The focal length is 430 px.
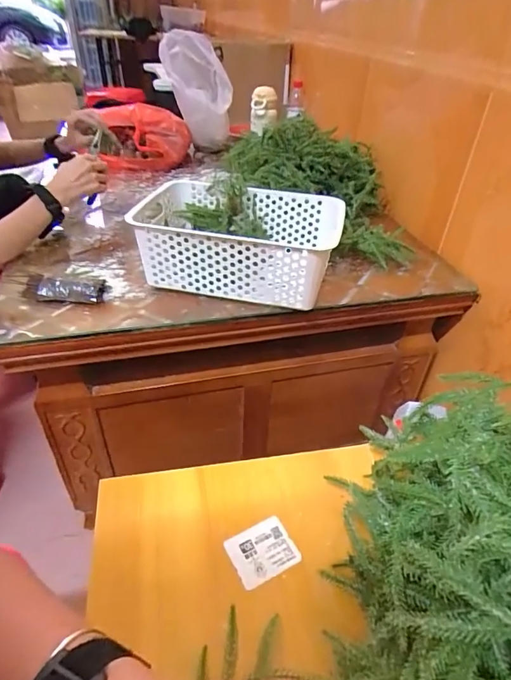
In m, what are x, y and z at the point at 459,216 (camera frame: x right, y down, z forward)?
(0.388, -0.234, 0.811)

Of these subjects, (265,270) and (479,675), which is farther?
(265,270)

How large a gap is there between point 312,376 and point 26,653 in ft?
2.101

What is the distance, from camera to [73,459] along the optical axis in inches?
30.91

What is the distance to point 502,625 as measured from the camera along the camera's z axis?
9.35 inches

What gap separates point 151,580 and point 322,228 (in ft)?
2.012

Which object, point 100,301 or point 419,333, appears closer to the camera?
point 100,301

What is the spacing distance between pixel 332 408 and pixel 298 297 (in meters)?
0.338

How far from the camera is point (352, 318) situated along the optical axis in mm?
718

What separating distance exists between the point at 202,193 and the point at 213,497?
1.777 ft

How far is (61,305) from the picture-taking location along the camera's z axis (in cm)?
65.2

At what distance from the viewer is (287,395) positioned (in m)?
0.831

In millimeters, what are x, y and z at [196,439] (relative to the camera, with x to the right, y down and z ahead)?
(-117, 197, 850)

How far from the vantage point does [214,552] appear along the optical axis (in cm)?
39.2

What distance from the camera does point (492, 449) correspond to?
0.987 ft

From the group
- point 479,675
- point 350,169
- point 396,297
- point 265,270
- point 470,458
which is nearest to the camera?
point 479,675

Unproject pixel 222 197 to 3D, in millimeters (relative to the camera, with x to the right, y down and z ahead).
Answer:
(-59, -259, 775)

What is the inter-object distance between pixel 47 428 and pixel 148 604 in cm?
47.0

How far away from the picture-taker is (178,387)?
742mm

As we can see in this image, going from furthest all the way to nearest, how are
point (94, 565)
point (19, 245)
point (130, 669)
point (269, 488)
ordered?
1. point (19, 245)
2. point (269, 488)
3. point (94, 565)
4. point (130, 669)

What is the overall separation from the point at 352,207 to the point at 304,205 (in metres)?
0.213

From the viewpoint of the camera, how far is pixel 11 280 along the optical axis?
67.5 centimetres

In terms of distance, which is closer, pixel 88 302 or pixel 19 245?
pixel 88 302
